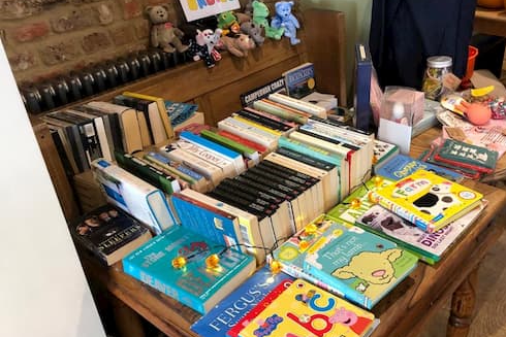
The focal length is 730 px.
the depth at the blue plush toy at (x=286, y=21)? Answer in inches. It's about 102.4 in away.
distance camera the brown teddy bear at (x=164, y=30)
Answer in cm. The depth is 229.8 cm.
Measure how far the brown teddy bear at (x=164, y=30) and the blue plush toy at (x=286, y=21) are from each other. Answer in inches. Looks like 19.4 in.
